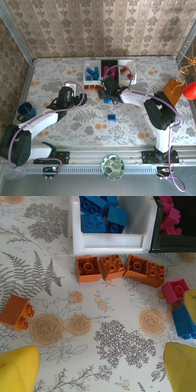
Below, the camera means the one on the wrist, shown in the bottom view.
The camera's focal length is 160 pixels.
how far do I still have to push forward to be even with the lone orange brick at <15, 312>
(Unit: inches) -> Around 2.9 inches forward.
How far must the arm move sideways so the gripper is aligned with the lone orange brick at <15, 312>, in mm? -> From here, 89 millimeters left.
